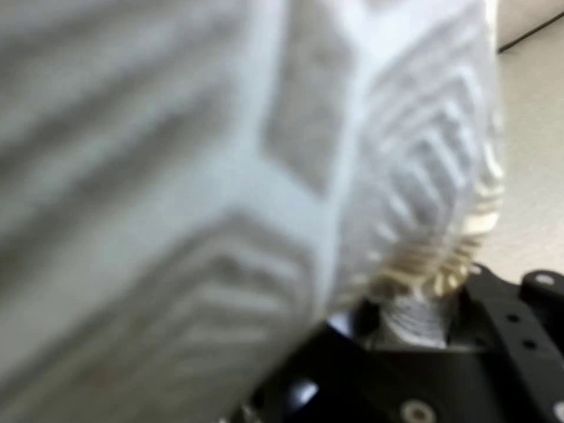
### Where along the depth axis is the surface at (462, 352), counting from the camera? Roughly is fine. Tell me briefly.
I'd estimate 9 cm.

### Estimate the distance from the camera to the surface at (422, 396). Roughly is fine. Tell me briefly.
Its depth is about 7 cm.

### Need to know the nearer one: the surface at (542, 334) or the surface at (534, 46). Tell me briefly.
It looks like the surface at (542, 334) is nearer.

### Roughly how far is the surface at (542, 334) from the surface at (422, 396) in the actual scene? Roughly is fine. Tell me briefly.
Looks like 4 cm.

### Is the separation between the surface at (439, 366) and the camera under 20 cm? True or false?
true

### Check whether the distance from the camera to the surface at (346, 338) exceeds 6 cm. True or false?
true

